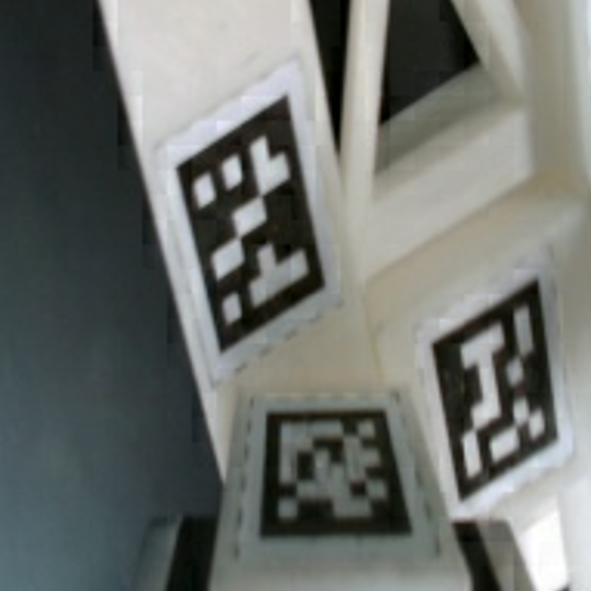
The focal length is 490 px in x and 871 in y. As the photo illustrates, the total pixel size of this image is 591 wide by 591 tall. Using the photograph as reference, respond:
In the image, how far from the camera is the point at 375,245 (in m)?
0.095

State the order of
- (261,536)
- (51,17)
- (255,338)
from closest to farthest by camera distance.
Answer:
(261,536), (255,338), (51,17)

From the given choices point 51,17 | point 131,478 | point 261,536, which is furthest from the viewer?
point 131,478

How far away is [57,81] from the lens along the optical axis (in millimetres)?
172

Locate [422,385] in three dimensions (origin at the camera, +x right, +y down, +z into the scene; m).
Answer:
(0.024, 0.009, 0.091)

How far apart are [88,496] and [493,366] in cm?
16.7

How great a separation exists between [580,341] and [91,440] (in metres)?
0.172

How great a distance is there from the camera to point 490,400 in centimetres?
9.3

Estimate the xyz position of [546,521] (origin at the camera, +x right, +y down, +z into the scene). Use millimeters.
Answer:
(93, 47, 182)

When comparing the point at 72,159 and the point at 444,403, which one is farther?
the point at 72,159

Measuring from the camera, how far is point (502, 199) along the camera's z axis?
94 millimetres

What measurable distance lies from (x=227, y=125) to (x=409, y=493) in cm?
4.3

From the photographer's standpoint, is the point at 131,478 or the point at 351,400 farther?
the point at 131,478

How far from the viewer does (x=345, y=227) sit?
85mm

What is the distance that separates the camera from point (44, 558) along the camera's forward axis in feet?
0.666

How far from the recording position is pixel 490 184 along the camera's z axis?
0.093 metres

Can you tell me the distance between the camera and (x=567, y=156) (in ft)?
0.293

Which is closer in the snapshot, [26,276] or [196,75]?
[196,75]

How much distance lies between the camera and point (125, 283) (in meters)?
0.185

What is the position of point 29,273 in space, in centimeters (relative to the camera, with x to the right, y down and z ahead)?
(-9.9, -0.5, 18.3)

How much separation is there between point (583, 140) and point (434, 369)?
0.034 metres

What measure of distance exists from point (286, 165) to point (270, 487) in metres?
0.032

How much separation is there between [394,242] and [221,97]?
0.122 feet
